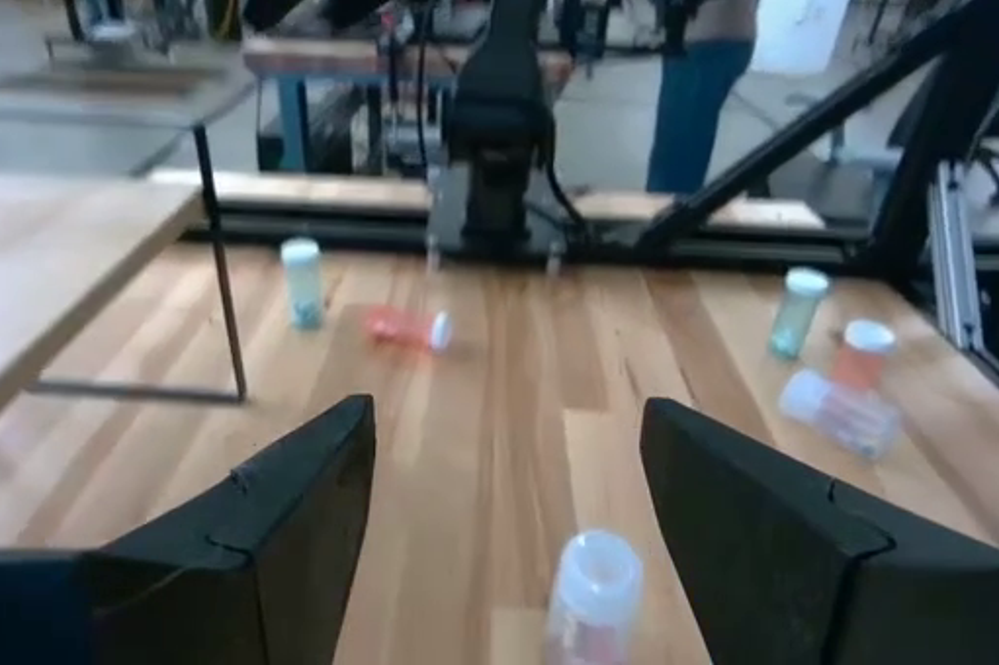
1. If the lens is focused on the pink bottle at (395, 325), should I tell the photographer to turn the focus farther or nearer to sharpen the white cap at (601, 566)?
nearer
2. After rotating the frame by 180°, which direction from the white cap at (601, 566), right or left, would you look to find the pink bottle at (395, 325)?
right
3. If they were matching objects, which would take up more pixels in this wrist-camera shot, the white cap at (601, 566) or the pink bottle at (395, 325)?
the white cap
